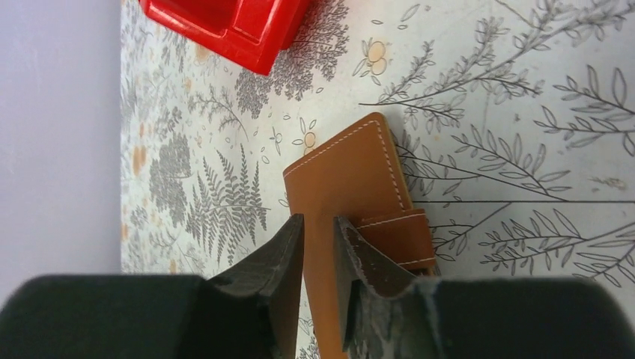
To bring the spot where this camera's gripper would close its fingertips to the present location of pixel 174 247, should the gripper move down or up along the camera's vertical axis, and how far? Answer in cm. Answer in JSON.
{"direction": "down", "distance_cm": 5.5}

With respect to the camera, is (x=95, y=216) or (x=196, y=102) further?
(x=95, y=216)

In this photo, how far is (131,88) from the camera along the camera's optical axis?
51.5cm

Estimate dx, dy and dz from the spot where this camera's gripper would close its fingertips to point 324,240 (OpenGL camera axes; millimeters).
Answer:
(3, -10, -8)

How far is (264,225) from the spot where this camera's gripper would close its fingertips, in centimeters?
8.6

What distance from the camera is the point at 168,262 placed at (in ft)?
1.248

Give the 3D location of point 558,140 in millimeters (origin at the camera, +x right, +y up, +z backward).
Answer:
(75, 13, -101)

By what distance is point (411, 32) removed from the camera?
13.8 cm

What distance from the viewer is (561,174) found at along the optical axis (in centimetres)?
10.0

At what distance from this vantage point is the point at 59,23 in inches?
21.55

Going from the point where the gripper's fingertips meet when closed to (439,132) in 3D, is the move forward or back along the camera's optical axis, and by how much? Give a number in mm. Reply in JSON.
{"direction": "back", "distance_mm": 20}

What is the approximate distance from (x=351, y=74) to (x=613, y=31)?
100 millimetres

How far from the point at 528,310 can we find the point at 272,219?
0.640 feet

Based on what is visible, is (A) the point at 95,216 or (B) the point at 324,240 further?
(A) the point at 95,216

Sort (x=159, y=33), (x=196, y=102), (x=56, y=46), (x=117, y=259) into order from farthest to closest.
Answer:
(x=117, y=259), (x=56, y=46), (x=159, y=33), (x=196, y=102)

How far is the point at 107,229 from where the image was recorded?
0.607 metres

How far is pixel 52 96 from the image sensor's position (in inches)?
21.47

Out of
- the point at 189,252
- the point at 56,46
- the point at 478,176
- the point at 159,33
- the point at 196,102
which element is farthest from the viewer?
the point at 56,46

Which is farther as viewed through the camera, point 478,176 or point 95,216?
point 95,216

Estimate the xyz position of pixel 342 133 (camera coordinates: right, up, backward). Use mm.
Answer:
(10, 23, -148)

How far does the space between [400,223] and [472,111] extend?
0.049 meters

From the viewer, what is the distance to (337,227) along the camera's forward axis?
126 millimetres

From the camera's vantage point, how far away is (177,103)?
0.353 m

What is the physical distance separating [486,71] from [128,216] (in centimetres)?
57.5

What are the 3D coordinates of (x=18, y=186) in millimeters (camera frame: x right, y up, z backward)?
(-493, -6, -523)

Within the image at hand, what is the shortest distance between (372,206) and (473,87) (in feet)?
0.195

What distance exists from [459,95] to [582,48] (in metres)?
0.038
